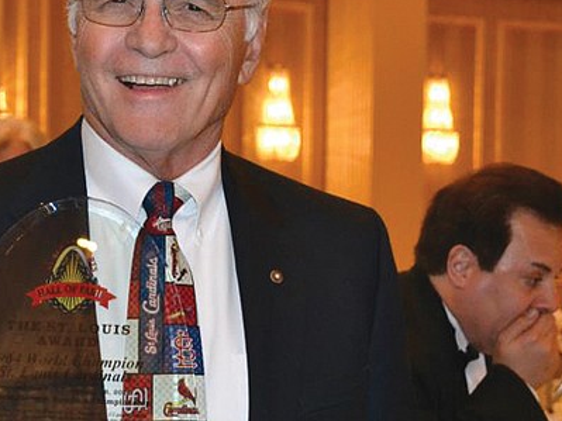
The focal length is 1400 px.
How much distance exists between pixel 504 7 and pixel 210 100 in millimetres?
10891

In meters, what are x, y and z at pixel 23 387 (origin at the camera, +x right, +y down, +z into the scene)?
(-0.23, 0.16, 1.26)

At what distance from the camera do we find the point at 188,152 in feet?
5.22

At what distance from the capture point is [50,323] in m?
1.28

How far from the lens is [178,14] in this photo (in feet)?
4.98

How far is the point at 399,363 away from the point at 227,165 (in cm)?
31

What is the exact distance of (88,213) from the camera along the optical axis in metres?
1.33

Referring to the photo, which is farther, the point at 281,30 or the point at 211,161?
the point at 281,30

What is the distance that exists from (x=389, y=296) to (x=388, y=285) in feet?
0.05

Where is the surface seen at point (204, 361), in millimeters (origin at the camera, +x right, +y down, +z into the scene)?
(-83, 165, 1536)

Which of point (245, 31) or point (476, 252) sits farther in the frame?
point (476, 252)

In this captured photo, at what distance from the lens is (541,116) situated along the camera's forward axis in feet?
40.3

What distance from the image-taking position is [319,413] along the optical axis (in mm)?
1552

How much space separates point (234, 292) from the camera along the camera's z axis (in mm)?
1604

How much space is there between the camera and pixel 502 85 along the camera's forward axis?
12.1m

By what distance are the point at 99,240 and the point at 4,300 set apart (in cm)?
11

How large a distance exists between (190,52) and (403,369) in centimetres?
47

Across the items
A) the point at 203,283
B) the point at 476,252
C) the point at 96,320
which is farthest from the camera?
the point at 476,252

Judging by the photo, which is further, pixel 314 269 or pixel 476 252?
pixel 476 252

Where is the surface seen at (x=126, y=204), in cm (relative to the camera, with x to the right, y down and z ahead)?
(-17, -1, 155)

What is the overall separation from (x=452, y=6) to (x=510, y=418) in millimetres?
9744

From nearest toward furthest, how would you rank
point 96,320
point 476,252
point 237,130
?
point 96,320 → point 476,252 → point 237,130

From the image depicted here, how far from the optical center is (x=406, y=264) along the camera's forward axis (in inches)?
425
